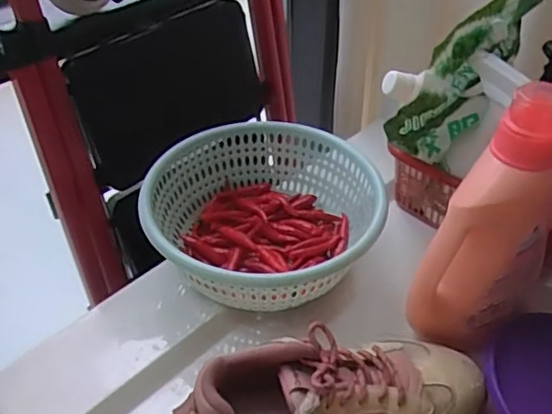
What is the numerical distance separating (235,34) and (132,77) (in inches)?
7.25

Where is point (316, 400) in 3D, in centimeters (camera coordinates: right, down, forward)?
(2.8, 13.2, 39.7)

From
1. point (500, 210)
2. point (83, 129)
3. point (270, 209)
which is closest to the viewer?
point (500, 210)

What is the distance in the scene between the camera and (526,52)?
67.1cm

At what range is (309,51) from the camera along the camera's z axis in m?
1.090

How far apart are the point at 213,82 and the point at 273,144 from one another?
258mm

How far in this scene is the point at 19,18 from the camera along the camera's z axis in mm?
580

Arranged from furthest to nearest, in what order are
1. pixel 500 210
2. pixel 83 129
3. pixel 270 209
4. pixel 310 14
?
pixel 310 14, pixel 83 129, pixel 270 209, pixel 500 210

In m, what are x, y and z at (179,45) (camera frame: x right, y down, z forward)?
(-0.133, -0.223, 0.802)

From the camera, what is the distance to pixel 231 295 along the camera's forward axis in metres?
0.515

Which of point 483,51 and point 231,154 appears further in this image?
point 231,154

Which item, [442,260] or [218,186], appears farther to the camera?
[218,186]

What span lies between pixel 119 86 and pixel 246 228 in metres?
0.268

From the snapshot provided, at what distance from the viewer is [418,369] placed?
0.457 meters

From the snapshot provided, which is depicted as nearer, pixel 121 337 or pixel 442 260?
pixel 442 260

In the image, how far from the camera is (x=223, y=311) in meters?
0.564

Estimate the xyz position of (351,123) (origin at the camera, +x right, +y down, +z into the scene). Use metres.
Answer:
(0.113, -0.124, 0.872)

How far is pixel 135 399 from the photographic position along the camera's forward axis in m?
0.501

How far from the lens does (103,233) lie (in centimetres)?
76.7

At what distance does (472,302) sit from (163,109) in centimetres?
50.3

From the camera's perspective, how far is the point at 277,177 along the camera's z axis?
0.665 metres

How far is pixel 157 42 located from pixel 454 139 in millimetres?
403

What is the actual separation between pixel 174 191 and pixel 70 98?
0.573ft
